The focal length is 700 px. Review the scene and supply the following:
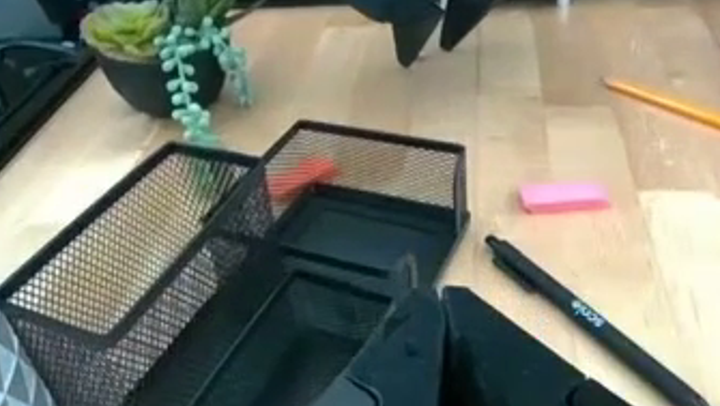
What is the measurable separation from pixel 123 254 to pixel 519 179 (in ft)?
0.79

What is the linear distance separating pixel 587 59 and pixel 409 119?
0.16 meters

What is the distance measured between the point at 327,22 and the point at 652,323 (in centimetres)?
42.7

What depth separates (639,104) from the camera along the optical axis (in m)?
0.48

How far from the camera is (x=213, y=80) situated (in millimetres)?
510

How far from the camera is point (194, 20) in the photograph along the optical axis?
493 millimetres

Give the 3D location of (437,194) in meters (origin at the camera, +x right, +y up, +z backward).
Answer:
(0.043, 0.005, -0.387)

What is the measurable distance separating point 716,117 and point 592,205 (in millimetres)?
127

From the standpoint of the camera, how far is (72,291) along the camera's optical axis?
0.27 meters

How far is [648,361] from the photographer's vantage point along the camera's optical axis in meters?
0.30

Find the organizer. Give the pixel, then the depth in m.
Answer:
(243, 256), 0.322 m

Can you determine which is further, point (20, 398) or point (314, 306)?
point (314, 306)

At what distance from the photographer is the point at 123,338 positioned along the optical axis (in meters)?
0.22

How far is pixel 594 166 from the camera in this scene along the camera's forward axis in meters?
0.43

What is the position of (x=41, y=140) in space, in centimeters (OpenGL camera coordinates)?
(-24.0, 4.7, -52.2)

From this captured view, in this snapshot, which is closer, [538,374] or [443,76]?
[538,374]

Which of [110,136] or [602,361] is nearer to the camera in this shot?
[602,361]

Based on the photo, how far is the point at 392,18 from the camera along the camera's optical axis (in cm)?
45.1
